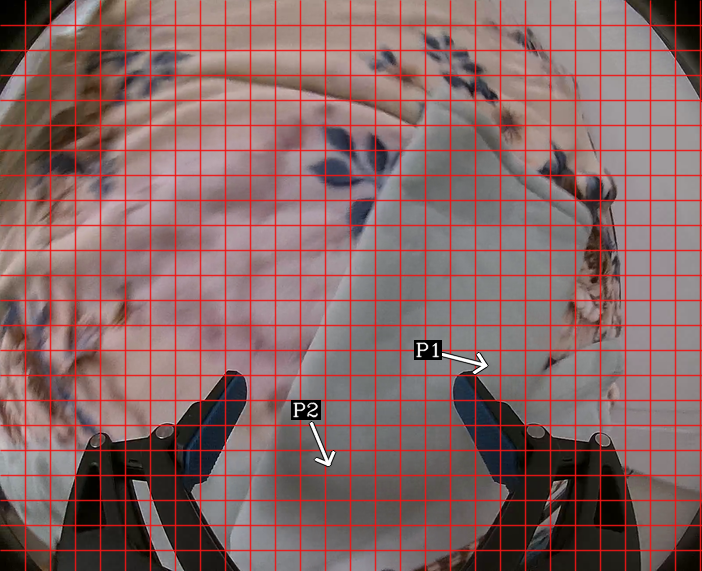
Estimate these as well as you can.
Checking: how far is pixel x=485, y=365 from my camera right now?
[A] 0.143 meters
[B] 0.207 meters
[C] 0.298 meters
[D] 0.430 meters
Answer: [A] 0.143 meters
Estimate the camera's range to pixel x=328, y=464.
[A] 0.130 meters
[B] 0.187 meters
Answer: [A] 0.130 meters
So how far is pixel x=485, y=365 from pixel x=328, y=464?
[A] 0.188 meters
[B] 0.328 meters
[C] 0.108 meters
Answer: [C] 0.108 meters
